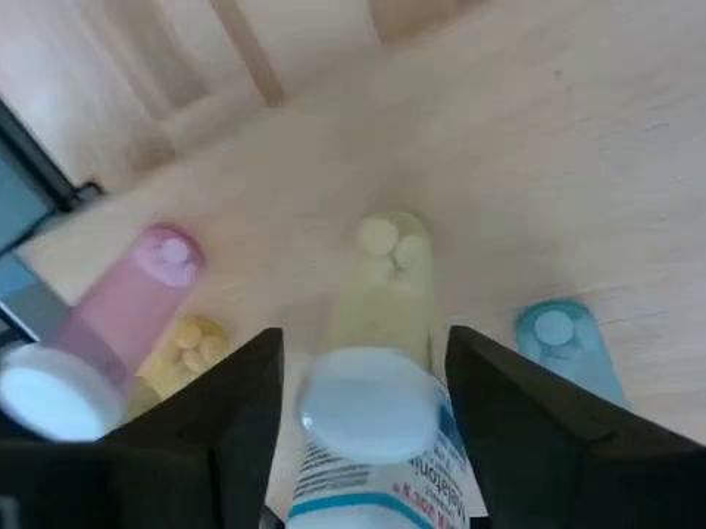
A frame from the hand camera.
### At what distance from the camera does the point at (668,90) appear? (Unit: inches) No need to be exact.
Approximately 4 inches.

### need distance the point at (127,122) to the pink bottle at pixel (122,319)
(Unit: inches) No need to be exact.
Approximately 4 inches.

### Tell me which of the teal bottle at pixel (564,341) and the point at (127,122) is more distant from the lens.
The point at (127,122).

